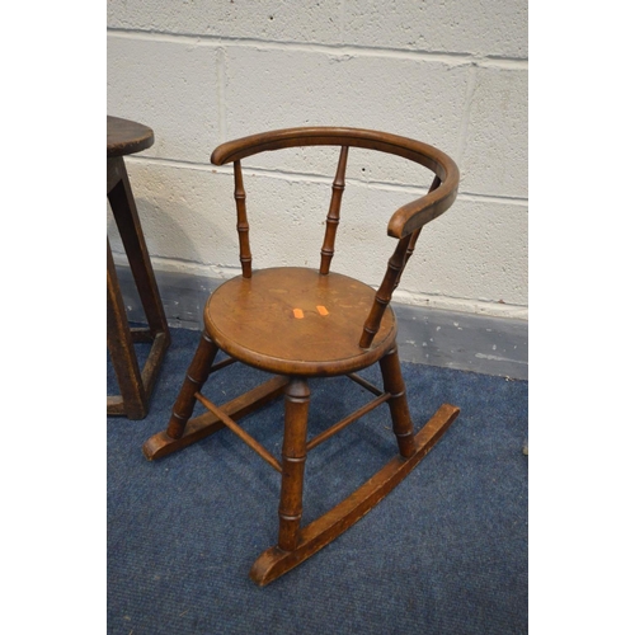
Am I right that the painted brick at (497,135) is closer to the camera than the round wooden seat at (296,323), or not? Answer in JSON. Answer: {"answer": false}
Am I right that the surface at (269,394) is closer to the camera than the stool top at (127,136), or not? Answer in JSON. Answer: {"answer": false}
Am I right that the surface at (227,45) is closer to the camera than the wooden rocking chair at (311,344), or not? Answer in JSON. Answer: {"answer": false}
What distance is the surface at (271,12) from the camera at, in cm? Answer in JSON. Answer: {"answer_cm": 132.8}
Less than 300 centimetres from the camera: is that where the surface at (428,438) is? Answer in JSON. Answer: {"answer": true}
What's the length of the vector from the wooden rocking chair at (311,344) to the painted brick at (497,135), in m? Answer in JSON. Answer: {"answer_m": 0.535}
